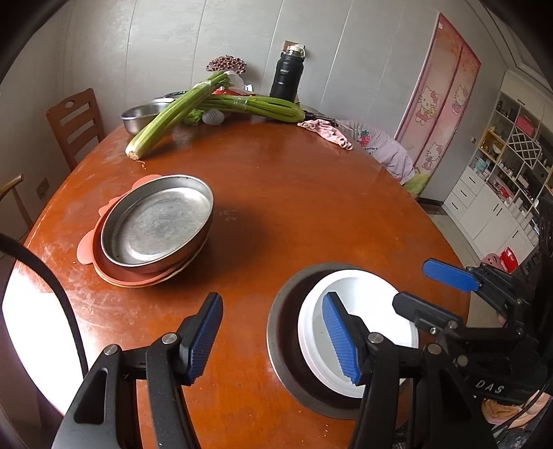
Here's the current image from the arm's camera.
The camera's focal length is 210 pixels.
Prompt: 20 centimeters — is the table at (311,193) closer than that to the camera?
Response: No

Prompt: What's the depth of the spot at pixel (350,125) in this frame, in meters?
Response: The distance between the lens and the spot at pixel (350,125) is 1.09 meters.

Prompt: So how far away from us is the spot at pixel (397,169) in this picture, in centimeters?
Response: In this image, the depth of the spot at pixel (397,169) is roughly 117 centimeters.

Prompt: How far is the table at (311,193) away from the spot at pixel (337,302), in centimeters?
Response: Straight-line distance, the table at (311,193) to the spot at pixel (337,302): 29 centimeters.

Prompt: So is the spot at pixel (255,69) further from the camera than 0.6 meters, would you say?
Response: Yes

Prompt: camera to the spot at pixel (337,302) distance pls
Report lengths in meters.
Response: The range from the camera to the spot at pixel (337,302) is 0.11 meters.

